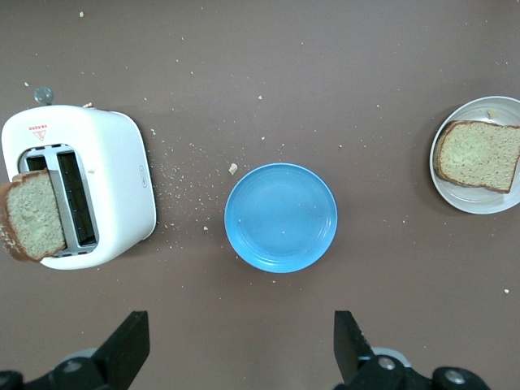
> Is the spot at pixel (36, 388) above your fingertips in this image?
No.
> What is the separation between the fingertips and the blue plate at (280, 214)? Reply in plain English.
Looks like 41 cm.
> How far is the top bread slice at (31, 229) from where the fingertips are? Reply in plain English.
34 cm in a straight line.
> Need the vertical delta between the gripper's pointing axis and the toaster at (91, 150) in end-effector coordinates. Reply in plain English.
About 10 cm up.
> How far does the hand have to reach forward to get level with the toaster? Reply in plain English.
Close to 25 cm.
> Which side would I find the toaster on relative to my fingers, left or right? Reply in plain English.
My answer: left.
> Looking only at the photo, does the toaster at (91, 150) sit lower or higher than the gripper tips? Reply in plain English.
In the photo, the toaster at (91, 150) appears higher than the gripper tips.
